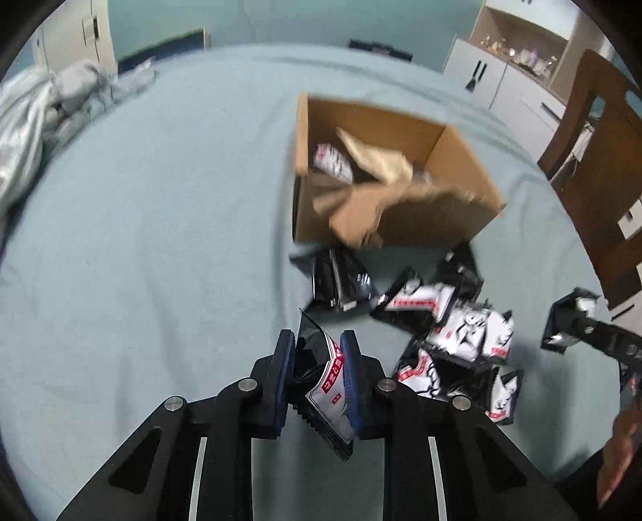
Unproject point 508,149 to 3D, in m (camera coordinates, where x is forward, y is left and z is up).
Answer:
(0.383, -0.431, 0.281)

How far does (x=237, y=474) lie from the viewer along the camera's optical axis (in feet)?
0.137

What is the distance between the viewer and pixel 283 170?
23.9 cm

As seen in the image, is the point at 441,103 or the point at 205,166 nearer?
the point at 205,166

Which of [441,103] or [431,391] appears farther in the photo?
[441,103]

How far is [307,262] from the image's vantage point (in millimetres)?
196

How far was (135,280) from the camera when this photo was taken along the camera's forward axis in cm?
16.8

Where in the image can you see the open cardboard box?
(384,176)

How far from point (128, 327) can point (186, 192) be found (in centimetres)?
14.1

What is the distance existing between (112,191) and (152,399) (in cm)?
23.8

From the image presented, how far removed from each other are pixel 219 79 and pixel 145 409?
1.800 feet

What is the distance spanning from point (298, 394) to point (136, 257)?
18.5 cm

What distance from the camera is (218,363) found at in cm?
15.3

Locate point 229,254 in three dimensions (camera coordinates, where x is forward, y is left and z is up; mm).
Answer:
(190, 71, 15)

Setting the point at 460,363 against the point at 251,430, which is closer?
the point at 251,430

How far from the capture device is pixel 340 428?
9.2 cm

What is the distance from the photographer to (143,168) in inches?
8.90

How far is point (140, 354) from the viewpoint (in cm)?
14.4

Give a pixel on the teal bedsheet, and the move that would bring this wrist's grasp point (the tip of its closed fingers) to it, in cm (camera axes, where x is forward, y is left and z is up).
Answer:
(160,224), offset (6.4, 14.7, 8.0)
